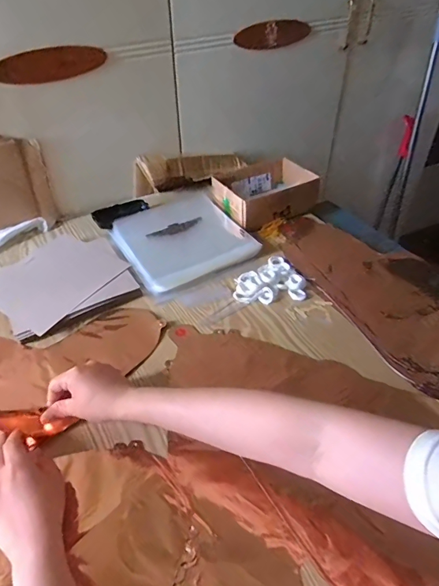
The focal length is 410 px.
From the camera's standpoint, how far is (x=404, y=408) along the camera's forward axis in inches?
20.40

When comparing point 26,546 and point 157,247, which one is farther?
point 157,247

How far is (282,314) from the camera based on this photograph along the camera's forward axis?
64.4 centimetres

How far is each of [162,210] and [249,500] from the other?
586 mm

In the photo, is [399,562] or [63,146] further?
[63,146]

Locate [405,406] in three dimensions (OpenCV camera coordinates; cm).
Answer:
(23.9, 14.6, 52.1)

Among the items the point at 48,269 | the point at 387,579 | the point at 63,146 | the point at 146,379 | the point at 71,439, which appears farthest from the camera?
the point at 63,146

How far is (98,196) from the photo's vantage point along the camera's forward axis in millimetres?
869

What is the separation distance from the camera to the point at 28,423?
19.39 inches

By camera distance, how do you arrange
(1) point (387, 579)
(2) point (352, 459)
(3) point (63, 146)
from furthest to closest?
1. (3) point (63, 146)
2. (1) point (387, 579)
3. (2) point (352, 459)

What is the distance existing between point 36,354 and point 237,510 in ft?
1.147

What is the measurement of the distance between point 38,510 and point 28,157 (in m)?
0.619

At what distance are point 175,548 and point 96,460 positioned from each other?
0.131 meters

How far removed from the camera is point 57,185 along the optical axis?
0.811 metres

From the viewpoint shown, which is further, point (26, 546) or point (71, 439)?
point (71, 439)

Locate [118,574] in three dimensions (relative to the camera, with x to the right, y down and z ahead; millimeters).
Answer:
(-95, 266, 384)

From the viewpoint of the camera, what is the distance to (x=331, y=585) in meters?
0.378

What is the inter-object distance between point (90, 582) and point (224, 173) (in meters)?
0.818

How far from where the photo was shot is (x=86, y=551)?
39.6 centimetres

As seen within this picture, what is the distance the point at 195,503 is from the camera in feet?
1.408

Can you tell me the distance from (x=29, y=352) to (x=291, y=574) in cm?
43.4

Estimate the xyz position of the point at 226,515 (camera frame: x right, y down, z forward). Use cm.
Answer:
(0.8, 23.2, 42.3)

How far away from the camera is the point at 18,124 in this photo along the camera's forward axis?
720 mm
